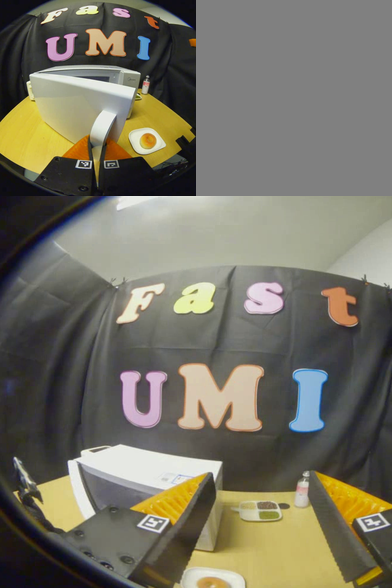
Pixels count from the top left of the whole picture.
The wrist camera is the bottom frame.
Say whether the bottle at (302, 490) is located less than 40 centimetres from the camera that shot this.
no
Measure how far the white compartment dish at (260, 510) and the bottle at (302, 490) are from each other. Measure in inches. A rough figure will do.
8 inches
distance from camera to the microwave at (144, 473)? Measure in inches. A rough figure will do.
19 inches
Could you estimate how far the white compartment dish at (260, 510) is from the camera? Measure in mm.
575 millimetres
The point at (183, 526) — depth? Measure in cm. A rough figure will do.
8 centimetres
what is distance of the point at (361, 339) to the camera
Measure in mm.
606 millimetres
